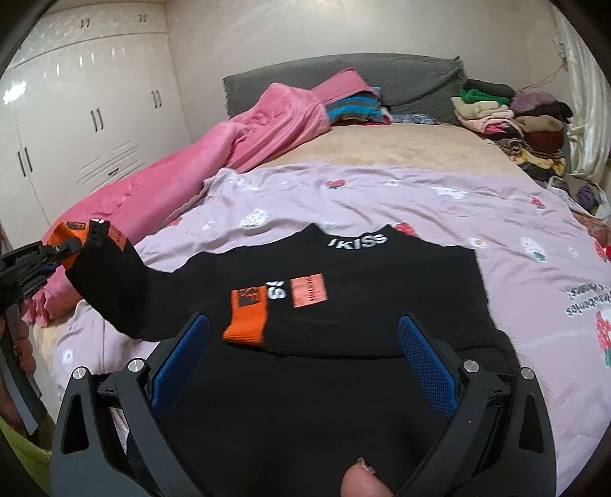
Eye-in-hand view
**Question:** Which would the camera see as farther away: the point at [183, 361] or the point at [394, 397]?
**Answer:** point at [394, 397]

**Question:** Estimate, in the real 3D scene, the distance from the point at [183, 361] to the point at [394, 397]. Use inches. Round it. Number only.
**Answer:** 8

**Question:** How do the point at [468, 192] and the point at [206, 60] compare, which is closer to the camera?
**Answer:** point at [468, 192]

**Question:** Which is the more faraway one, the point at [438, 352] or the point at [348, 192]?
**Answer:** point at [348, 192]

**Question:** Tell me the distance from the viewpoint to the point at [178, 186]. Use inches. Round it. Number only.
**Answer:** 24

